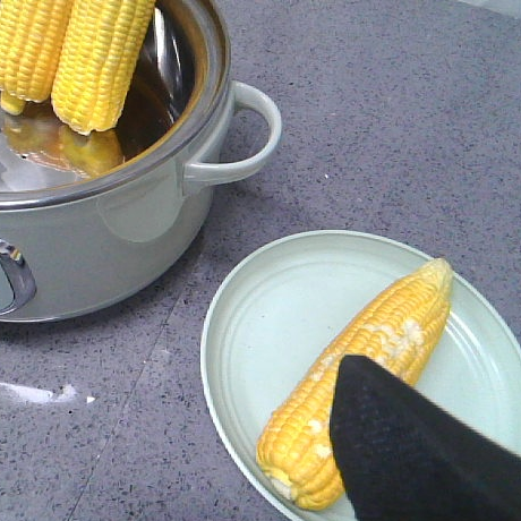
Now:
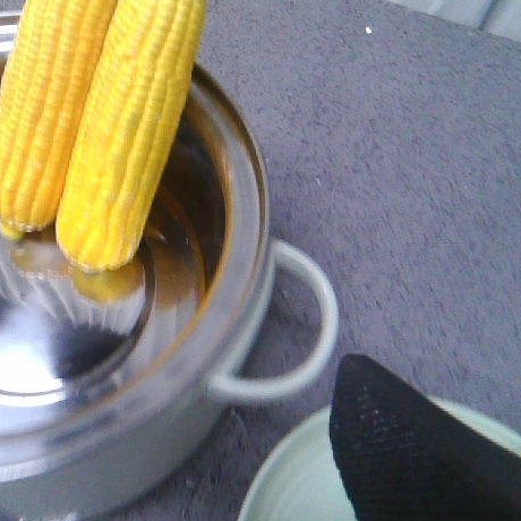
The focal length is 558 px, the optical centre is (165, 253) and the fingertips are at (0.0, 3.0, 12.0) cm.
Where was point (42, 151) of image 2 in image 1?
[42, 25]
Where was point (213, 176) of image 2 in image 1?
[184, 45]
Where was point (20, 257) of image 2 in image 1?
[19, 133]
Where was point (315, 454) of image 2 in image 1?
[269, 276]
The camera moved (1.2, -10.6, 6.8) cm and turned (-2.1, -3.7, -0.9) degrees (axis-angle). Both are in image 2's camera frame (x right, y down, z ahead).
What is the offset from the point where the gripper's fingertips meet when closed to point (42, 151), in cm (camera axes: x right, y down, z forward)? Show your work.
In image 1: (42, 25)
Lens distortion: small
Without the rotation = (42, 25) rotated by (2.1, 3.7, 0.9) degrees = (81, 2)
Parallax in y = 2 - 151 = -149 px
Pixels from centre = 2 - 253 = -251 px
Depth = (focal length × move down - pixels from centre × move ahead) / parallax = (558 × (-10.6) - (-251) × 6.8) / (-149) = (-5914.8 - (-1706.8)) / (-149) = -4208 / (-149) = 28.2 cm
Right of the camera = (x - centre x) × depth / focal length = (42 - 165) × 28.2 / 558 = -6.2 cm
Down from the camera = (y - centre y) × depth / focal length = (151 - 253) × 28.2 / 558 = -5.2 cm
From the fingertips = (right, down, depth) - fingertips = (-6.2, -5.2, 28.2) - (0.0, 3.0, 12.0) = (-6.2, -8.2, 16.2) cm
Would the fingertips close on that exact spot? no
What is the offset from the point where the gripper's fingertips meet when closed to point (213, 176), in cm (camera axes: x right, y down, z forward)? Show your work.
In image 1: (184, 45)
Lens distortion: small
Without the rotation = (184, 45) rotated by (2.1, 3.7, 0.9) degrees = (224, 21)
Parallax in y = 21 - 176 = -155 px
Pixels from centre = 21 - 253 = -232 px
Depth = (focal length × move down - pixels from centre × move ahead) / parallax = (558 × (-10.6) - (-232) × 6.8) / (-155) = (-5914.8 - (-1577.6)) / (-155) = -4337.2 / (-155) = 28.0 cm
Right of the camera = (x - centre x) × depth / focal length = (213 - 165) × 28.0 / 558 = 2.4 cm
Down from the camera = (y - centre y) × depth / focal length = (176 - 253) × 28.0 / 558 = -3.9 cm
From the fingertips = (right, down, depth) - fingertips = (2.4, -3.9, 28.0) - (0.0, 3.0, 12.0) = (2.4, -6.9, 16.0) cm
Would the fingertips close on that exact spot? no
